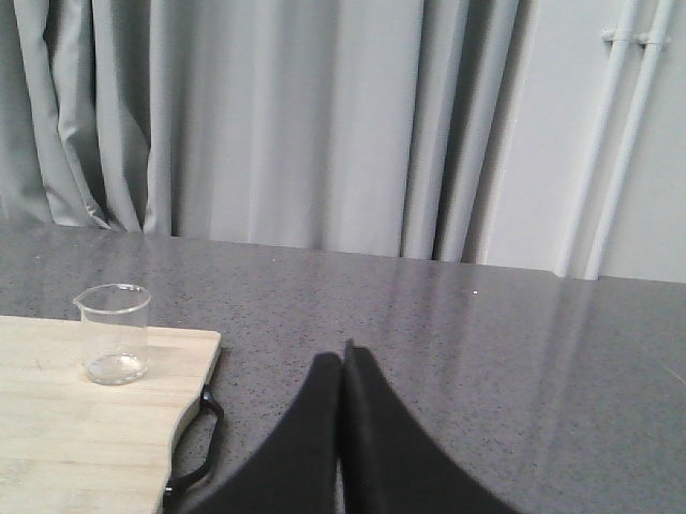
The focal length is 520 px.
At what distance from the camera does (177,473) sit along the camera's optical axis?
0.333 m

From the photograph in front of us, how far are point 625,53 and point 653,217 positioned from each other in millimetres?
250

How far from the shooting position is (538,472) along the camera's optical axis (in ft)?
1.216

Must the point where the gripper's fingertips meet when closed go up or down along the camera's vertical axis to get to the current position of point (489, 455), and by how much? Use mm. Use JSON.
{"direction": "down", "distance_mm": 120}

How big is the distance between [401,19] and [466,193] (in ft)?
0.858

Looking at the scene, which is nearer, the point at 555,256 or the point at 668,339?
the point at 668,339

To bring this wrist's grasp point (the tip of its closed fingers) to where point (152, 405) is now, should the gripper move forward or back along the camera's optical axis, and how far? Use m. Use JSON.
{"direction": "forward", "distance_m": 0.249}

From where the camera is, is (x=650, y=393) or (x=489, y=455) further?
(x=650, y=393)

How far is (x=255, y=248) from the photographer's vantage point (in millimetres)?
774

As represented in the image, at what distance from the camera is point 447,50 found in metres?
0.712

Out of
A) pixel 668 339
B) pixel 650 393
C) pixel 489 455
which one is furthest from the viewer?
pixel 668 339

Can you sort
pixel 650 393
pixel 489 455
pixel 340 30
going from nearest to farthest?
1. pixel 489 455
2. pixel 650 393
3. pixel 340 30

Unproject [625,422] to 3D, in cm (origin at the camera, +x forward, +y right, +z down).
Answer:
(44.3, 23.3, 14.8)

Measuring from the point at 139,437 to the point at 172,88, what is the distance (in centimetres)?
52.6

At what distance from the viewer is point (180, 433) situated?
359 millimetres

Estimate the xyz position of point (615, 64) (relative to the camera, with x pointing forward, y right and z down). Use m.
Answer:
(0.713, 0.362, -0.243)

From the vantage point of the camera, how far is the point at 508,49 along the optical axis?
2.410 ft

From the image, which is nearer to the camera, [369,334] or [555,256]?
[369,334]

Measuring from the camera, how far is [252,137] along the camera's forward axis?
0.749 meters

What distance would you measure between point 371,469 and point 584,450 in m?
0.394

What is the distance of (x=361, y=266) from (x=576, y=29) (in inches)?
16.99

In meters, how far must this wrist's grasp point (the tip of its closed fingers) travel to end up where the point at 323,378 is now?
0.022

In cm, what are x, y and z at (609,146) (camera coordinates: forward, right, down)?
(75.2, 37.3, -14.1)

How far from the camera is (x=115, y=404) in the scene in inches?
14.30

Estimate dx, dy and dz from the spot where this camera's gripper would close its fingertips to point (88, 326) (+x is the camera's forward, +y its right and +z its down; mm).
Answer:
(252, -181, 25)

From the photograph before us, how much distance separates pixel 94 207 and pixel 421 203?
477 millimetres

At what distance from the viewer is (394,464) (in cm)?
7.1
